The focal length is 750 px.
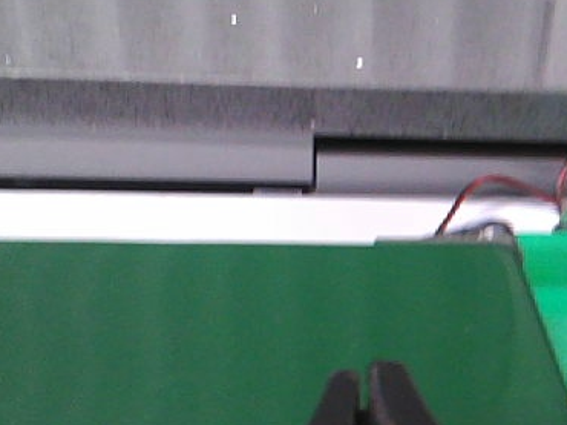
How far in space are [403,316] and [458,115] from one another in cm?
24.7

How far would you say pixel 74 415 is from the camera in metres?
0.30

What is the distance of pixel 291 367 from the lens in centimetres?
31.8

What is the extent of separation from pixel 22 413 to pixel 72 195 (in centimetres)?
32.4

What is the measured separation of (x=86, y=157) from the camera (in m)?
0.60

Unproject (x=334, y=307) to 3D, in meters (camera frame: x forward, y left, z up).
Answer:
(0.353, -0.024, -0.045)

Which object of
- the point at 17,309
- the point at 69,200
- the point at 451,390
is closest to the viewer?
the point at 451,390

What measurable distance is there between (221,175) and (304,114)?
9.3 centimetres

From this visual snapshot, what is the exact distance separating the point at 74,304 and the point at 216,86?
23.9 centimetres

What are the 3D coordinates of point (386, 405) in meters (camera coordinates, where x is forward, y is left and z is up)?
(0.096, -0.013, -0.025)

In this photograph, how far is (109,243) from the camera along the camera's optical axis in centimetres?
40.8

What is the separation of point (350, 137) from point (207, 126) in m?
0.11

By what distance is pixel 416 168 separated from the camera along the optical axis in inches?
23.18

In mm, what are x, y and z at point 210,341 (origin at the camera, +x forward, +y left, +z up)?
(335, 32, -56)

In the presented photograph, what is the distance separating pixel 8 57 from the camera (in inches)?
23.54

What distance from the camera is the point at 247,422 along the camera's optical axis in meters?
0.29

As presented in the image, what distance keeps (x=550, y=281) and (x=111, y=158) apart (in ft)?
1.12

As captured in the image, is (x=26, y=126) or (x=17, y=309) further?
(x=26, y=126)

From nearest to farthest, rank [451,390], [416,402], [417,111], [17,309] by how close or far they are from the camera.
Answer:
[416,402]
[451,390]
[17,309]
[417,111]

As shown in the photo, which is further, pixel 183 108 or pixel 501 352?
pixel 183 108

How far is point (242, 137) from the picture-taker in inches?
22.82

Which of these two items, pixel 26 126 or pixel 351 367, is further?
pixel 26 126

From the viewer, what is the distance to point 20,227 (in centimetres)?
56.7
